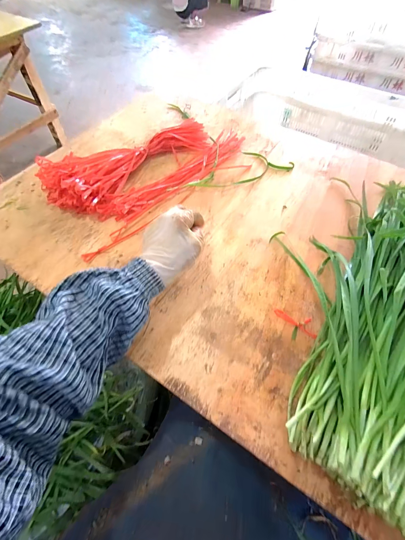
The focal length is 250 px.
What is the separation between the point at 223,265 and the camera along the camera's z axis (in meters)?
0.39

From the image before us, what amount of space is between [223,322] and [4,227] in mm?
406

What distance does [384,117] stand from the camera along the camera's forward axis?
0.87 meters

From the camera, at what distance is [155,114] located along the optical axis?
62.0 centimetres

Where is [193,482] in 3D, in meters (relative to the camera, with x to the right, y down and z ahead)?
(-0.010, 0.256, 0.301)

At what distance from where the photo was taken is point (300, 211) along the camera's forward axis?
458 mm

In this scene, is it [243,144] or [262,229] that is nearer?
[262,229]

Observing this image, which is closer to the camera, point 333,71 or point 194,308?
point 194,308

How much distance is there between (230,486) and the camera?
308 mm

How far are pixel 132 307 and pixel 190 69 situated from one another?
7.409ft

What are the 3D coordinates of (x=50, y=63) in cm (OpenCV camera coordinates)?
(-122.0, -165.9, 201.5)

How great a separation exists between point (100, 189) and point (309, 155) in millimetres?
439

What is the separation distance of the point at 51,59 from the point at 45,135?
0.99 m

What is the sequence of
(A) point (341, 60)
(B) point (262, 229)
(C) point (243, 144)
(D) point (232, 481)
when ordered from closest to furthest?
(D) point (232, 481), (B) point (262, 229), (C) point (243, 144), (A) point (341, 60)

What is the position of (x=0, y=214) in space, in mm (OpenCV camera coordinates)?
(-358, -98, 444)

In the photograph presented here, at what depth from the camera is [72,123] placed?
60.60 inches

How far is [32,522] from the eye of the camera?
37.1cm

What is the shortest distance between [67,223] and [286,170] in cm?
43.6

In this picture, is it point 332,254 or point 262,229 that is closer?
point 332,254

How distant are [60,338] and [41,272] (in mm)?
211

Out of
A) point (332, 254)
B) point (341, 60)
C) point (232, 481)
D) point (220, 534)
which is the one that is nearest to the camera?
point (220, 534)

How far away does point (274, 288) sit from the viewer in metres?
0.38

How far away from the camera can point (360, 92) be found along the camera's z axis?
859mm
